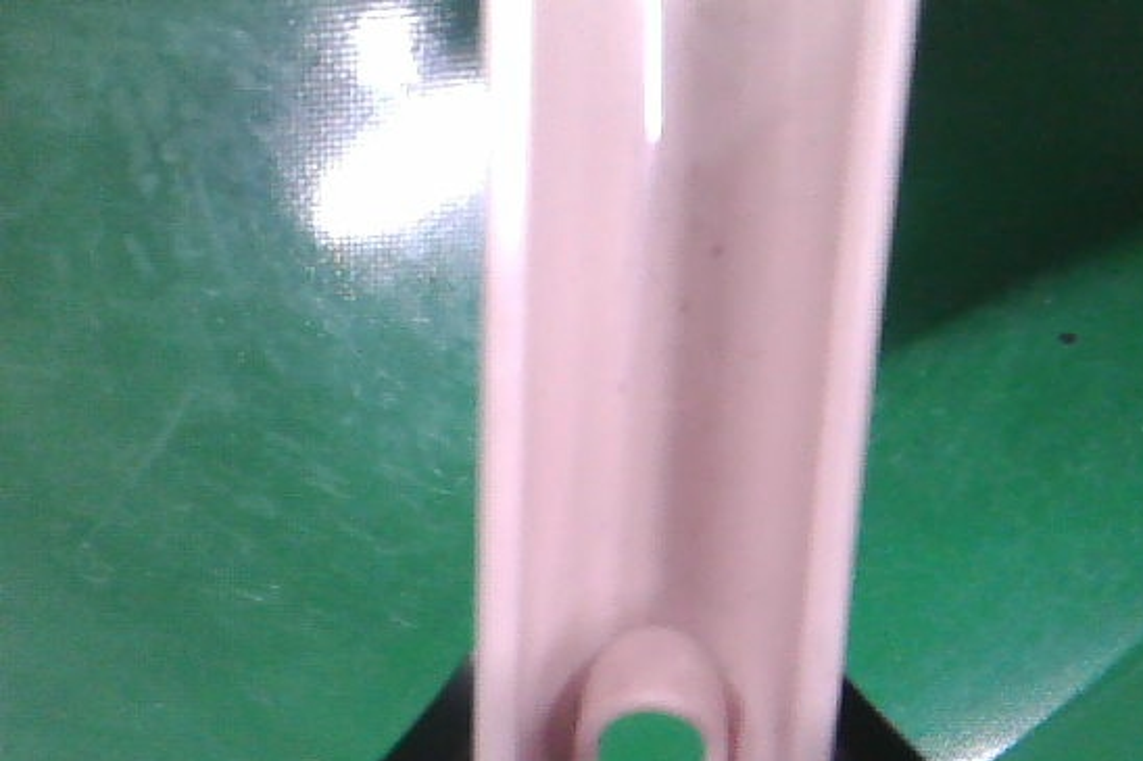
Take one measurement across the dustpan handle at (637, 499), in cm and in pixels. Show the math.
Physical size: about 3.6 cm
Opposite edges: (481, 497), (859, 502)
Size in pixels = sqrt((859 - 481)^2 + (502 - 497)^2) = 378 px
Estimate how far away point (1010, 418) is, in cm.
17.8
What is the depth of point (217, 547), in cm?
20.3
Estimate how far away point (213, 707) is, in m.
0.230
